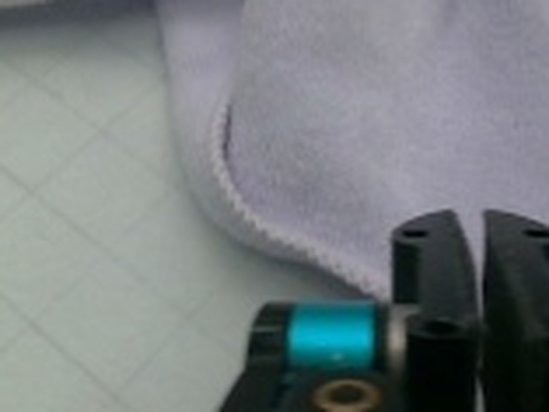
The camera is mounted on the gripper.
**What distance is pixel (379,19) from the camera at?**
6.5 in

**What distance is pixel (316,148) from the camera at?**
5.8 in

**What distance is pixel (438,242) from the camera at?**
3.8 in

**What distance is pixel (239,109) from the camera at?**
6.1 in

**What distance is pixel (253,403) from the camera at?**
3.1 in

